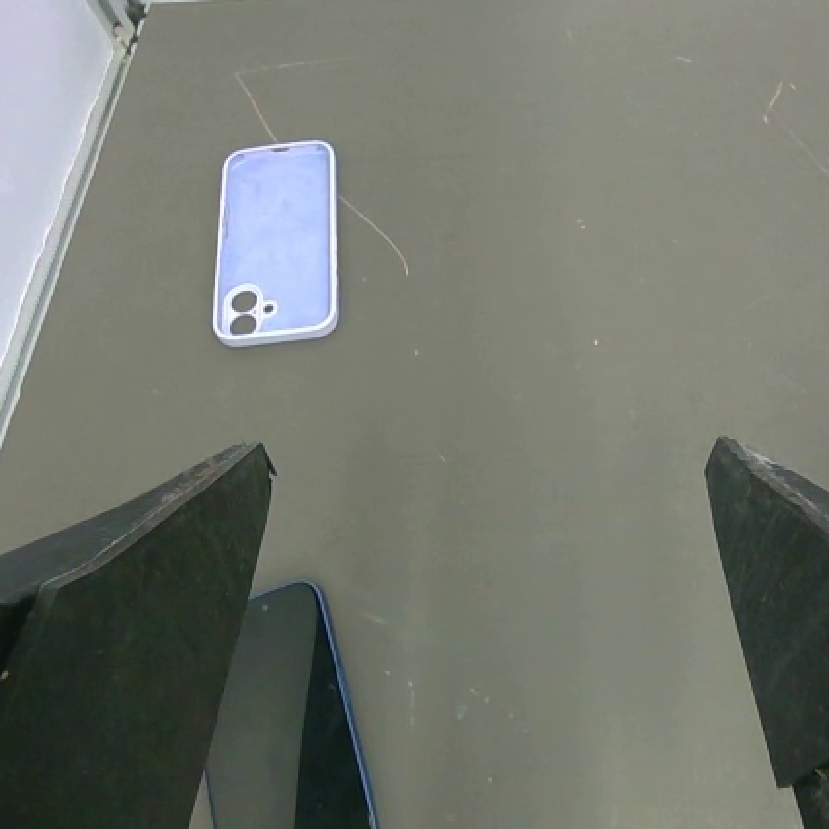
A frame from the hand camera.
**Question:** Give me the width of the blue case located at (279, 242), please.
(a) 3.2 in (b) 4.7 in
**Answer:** a

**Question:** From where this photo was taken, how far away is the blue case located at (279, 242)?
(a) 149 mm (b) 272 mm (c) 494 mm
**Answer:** c

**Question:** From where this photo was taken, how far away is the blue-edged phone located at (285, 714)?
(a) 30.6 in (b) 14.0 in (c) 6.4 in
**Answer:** b

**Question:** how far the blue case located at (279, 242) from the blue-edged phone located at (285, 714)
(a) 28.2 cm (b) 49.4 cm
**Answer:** a

